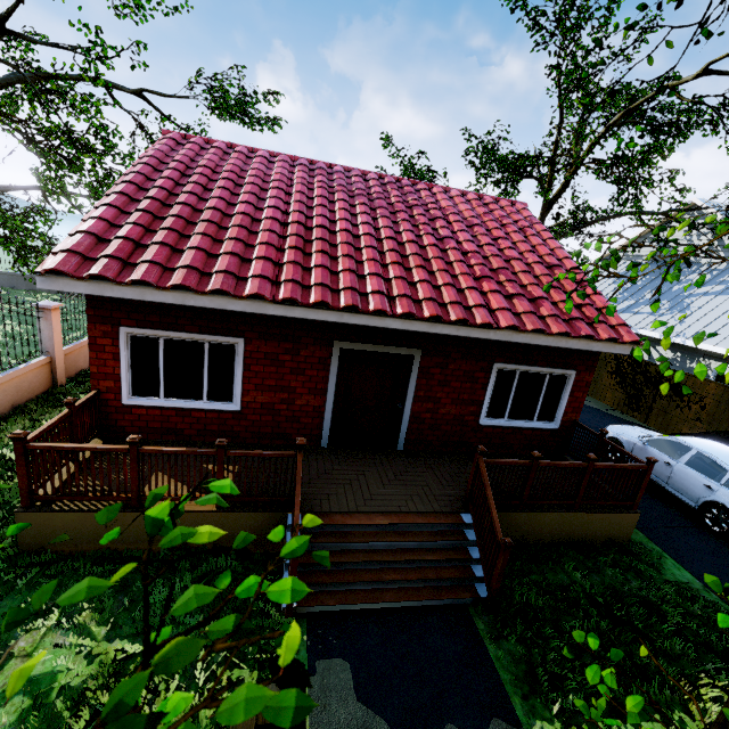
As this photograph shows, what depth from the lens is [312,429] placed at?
289 inches

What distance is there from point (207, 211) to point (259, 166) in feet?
8.76

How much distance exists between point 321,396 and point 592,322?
5720 mm

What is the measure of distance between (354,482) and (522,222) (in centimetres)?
848

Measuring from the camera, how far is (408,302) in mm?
6445

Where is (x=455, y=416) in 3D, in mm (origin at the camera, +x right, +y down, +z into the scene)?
(1949, 1115, 7844)

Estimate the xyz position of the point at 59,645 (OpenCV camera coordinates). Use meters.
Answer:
(-3.35, 3.09, 4.01)

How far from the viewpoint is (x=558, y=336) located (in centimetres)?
699

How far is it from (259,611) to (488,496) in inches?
139

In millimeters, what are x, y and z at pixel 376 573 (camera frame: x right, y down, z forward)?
(171, 2997, 5227)

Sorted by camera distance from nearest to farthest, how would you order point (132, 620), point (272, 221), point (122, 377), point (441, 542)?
point (132, 620)
point (441, 542)
point (122, 377)
point (272, 221)

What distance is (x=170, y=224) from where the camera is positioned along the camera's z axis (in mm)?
6426

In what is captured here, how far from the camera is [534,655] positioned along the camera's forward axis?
15.5 feet

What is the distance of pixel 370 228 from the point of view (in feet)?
26.3

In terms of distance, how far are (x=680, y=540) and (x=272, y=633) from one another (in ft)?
32.9

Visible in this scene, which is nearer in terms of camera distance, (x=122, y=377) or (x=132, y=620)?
(x=132, y=620)

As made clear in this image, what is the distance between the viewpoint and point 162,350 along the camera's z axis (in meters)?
6.39

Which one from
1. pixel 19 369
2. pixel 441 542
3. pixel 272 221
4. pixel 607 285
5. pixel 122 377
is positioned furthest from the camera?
pixel 607 285

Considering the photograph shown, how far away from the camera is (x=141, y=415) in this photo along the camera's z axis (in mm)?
6656

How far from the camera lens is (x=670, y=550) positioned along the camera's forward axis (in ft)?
23.2

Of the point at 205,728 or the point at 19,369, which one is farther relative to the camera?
the point at 19,369

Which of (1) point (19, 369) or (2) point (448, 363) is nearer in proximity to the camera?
(2) point (448, 363)

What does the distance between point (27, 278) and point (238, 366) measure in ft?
74.9
